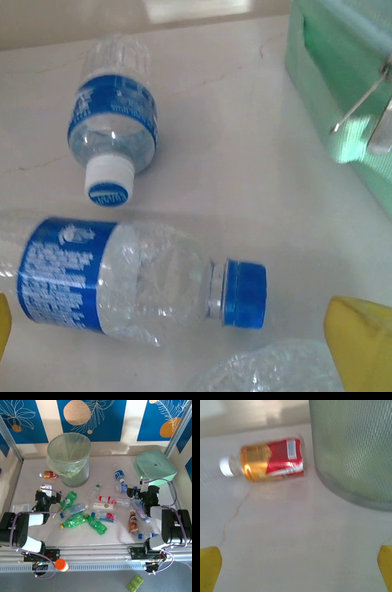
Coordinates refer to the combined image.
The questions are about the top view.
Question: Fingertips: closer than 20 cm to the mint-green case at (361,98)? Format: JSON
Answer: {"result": true}

